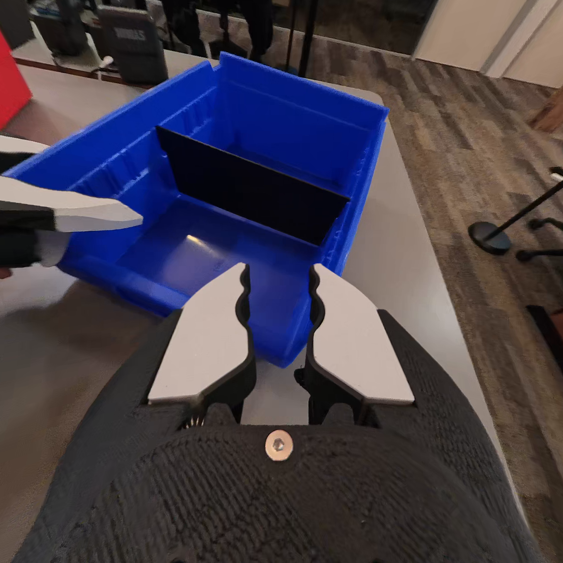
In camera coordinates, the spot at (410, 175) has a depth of 65 inches.
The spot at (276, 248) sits 11 inches from the camera.
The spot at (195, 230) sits 11 inches from the camera.
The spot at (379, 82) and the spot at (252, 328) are 127 inches apart.
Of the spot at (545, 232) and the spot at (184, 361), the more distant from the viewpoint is the spot at (545, 232).
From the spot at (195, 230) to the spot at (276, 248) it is 4 inches.
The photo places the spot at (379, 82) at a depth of 96 inches.
